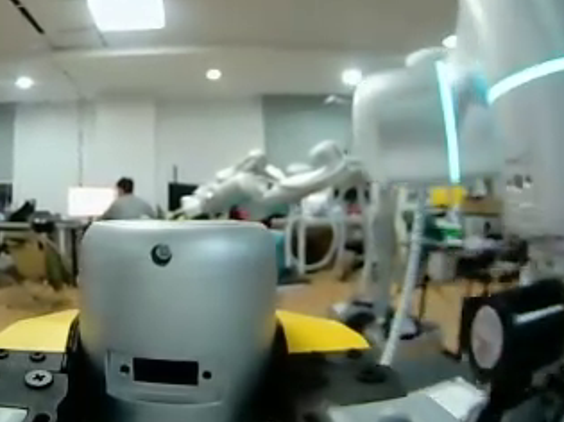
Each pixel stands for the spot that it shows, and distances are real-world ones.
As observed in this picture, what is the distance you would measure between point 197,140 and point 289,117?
127.4 centimetres

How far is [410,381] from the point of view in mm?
575

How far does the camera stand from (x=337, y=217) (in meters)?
4.691

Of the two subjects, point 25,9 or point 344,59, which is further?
point 344,59

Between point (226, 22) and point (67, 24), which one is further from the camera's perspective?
point (226, 22)

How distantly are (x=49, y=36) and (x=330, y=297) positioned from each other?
3.702m

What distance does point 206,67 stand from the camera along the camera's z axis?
13.056 ft

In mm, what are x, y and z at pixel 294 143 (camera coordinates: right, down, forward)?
(178, -884, 5035)

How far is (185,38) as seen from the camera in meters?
3.337

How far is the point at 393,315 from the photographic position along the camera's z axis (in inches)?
85.04

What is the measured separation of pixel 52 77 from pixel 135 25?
5.082 feet

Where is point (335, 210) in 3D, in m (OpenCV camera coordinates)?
(0.687, 0.001, 4.817)

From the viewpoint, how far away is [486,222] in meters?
3.842

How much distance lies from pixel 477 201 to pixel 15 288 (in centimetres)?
528.8

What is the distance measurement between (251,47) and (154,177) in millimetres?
2043

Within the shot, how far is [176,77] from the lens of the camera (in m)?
4.196

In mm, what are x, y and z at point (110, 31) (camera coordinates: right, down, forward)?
(-1520, -1640, 2914)

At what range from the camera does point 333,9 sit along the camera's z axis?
3.010 m

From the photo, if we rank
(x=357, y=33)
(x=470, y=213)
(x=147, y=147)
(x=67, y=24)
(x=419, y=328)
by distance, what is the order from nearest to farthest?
(x=419, y=328) → (x=67, y=24) → (x=357, y=33) → (x=470, y=213) → (x=147, y=147)

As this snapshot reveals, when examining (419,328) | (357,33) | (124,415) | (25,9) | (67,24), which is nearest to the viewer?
(124,415)

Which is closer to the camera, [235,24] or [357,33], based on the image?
[235,24]

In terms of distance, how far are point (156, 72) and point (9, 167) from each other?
7.714 feet

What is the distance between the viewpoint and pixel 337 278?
456.8 centimetres
